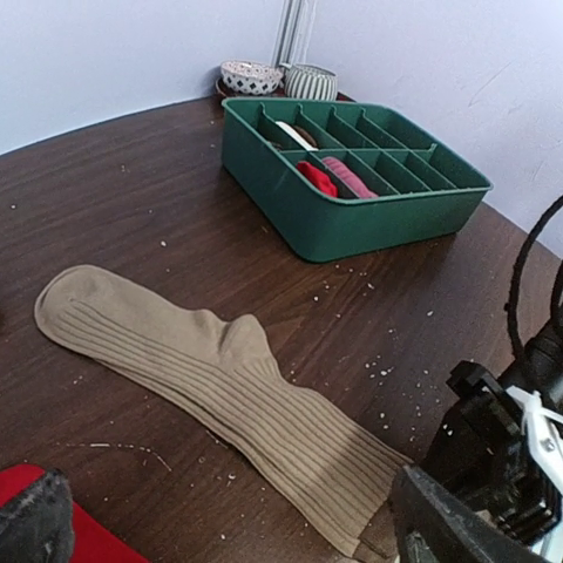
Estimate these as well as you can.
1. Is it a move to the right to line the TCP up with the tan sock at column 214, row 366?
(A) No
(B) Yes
A
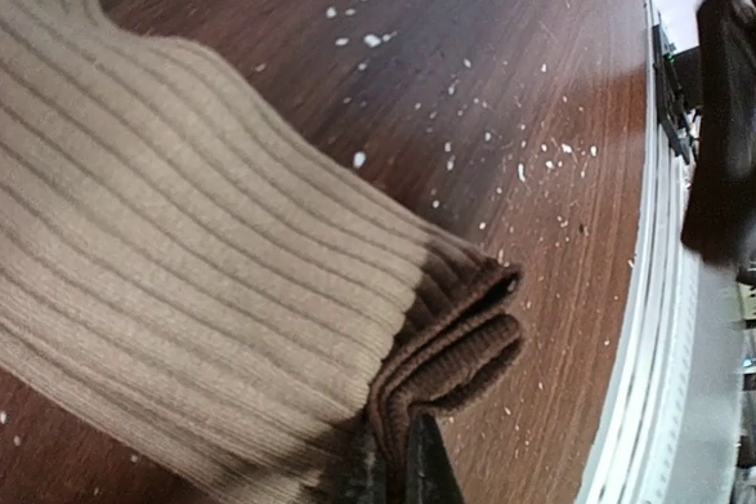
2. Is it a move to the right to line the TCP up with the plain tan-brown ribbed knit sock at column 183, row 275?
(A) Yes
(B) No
B
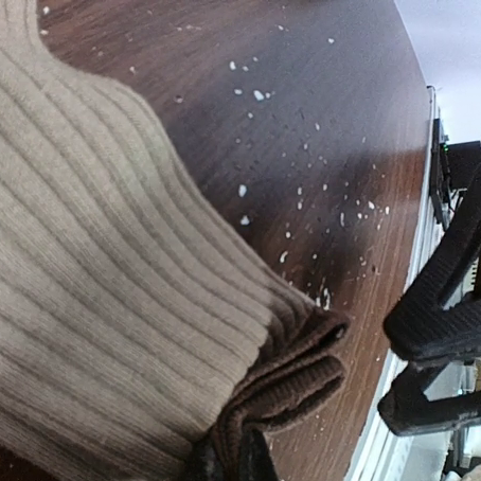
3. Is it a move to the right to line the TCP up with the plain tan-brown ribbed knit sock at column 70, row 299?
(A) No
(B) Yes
A
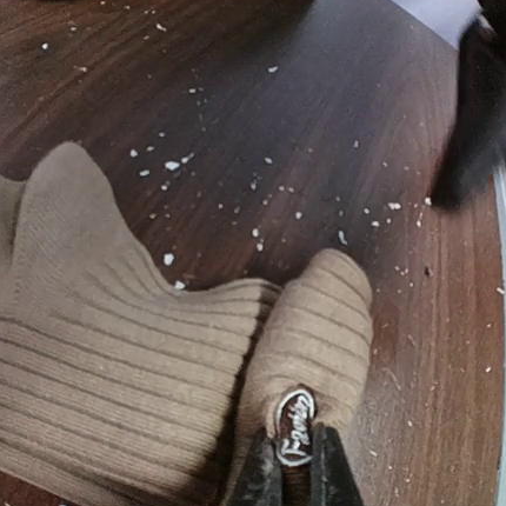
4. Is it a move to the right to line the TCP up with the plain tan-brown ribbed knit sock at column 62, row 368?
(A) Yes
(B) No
B
